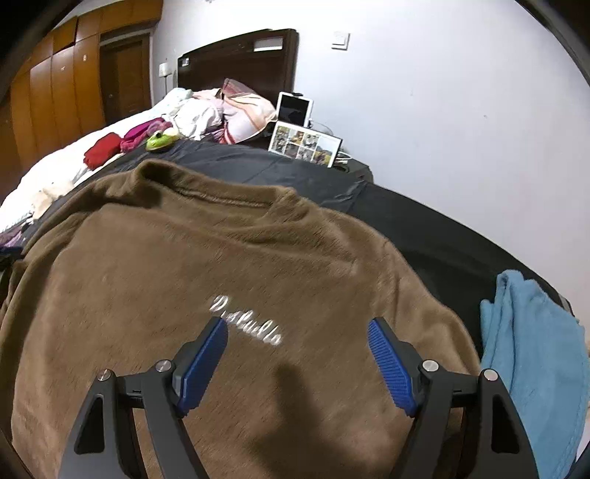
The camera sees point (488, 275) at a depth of 24.8 centimetres.
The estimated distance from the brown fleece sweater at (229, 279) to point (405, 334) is 16.2 centimetres.
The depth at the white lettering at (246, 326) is 16.9 centimetres.
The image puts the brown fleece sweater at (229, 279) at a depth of 19.6 centimetres.
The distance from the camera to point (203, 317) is 16.9 centimetres.
